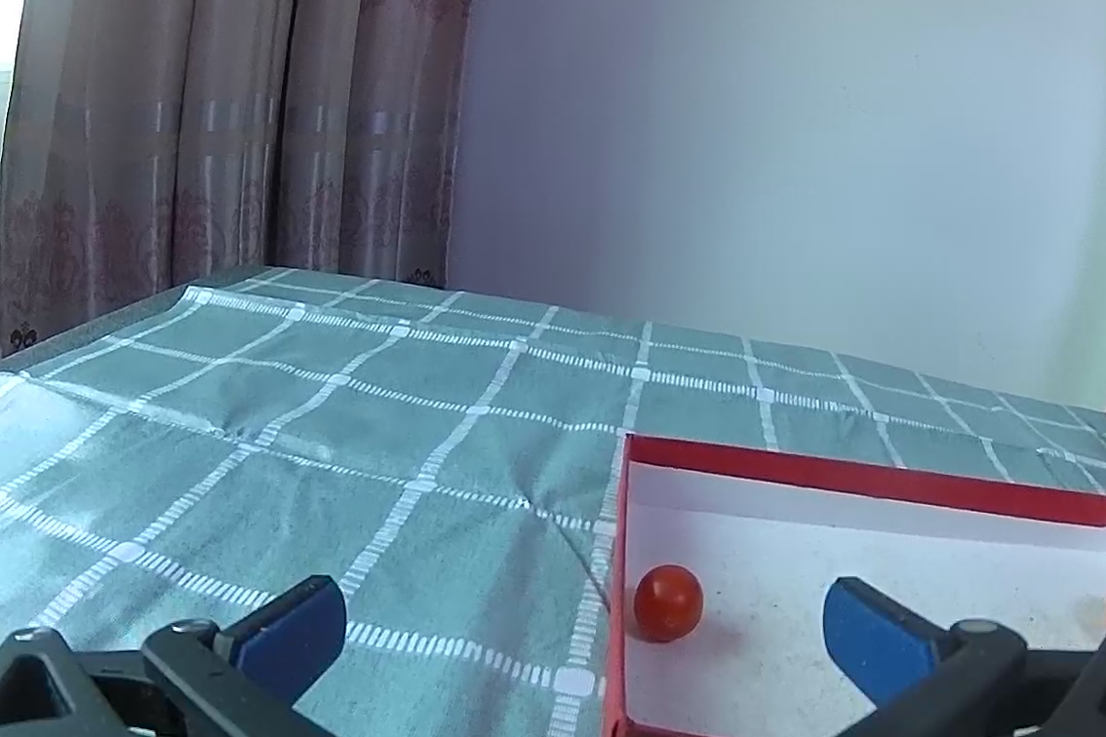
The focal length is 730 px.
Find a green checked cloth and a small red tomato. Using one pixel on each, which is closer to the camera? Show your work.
Green checked cloth: at (403, 442), depth ≈ 37.0 cm
Small red tomato: at (668, 600), depth ≈ 24.4 cm
Compare the depths: 24.4 < 37.0
Closer: small red tomato
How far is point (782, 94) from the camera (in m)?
1.068
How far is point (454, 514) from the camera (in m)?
0.313
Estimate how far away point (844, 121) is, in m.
1.045
